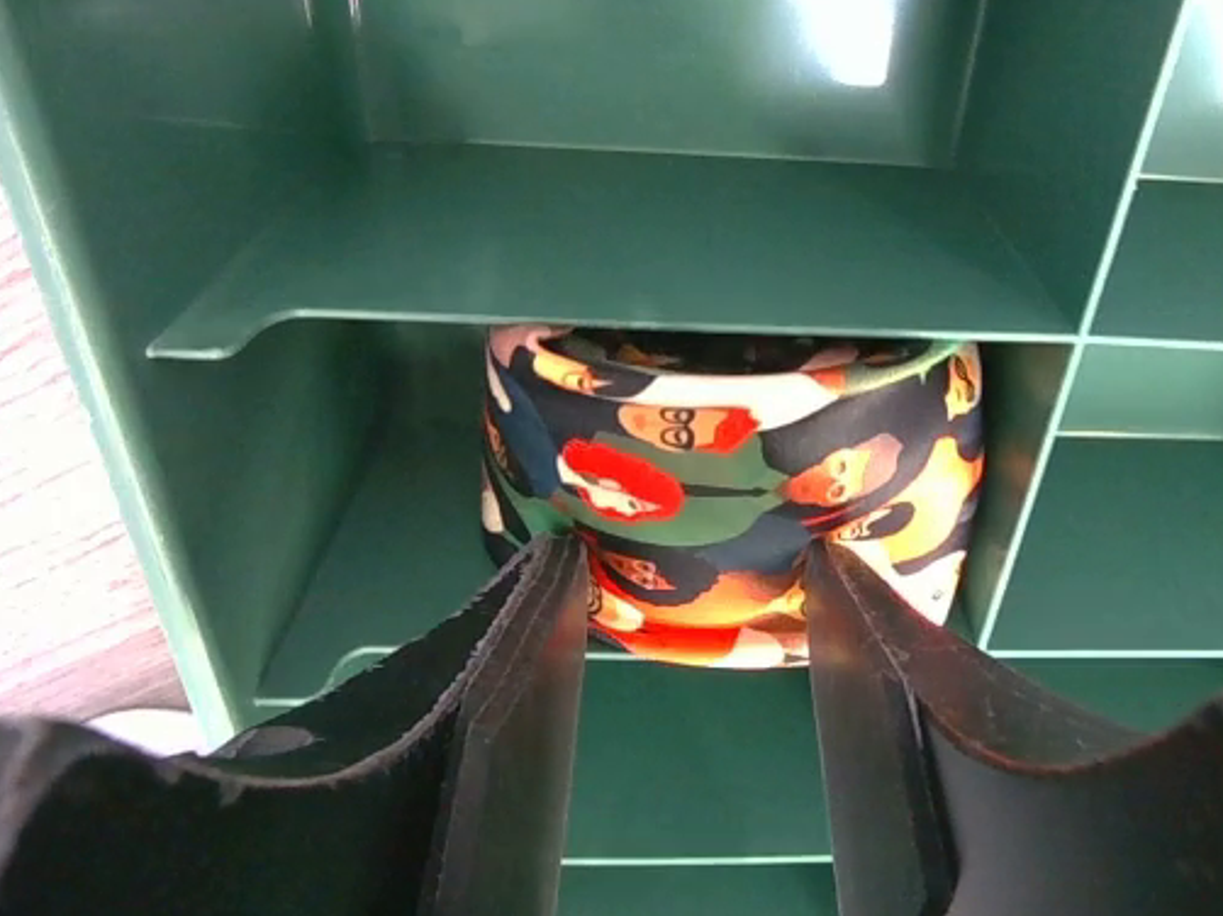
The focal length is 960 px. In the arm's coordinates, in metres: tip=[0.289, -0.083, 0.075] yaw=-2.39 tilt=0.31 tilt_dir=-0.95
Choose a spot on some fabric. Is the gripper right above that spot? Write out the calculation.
Fabric: at (695, 456)
Going straight down, the gripper lands at: (694, 556)
Offset right in the picture: about 0.000 m
Offset up in the picture: about 0.028 m
Picture right, in the arm's axes = (cos(yaw), sin(yaw)) = (cos(-2.39), sin(-2.39)) = (-0.731, -0.683)
Picture up, in the arm's axes = (-sin(yaw), cos(yaw)) = (0.683, -0.731)
Move = offset right * picture right + offset up * picture up = 0.000 * (-0.731, -0.683) + 0.028 * (0.683, -0.731) = (0.019, -0.020) m
New position = tip + move = (0.289, -0.083) + (0.019, -0.020) = (0.308, -0.103) m
Distance to move = sqrt(0.019^2 + (-0.020)^2) = 0.028 m
Lined up (within 0.02 m)? 0.028 >= 0.02, so no
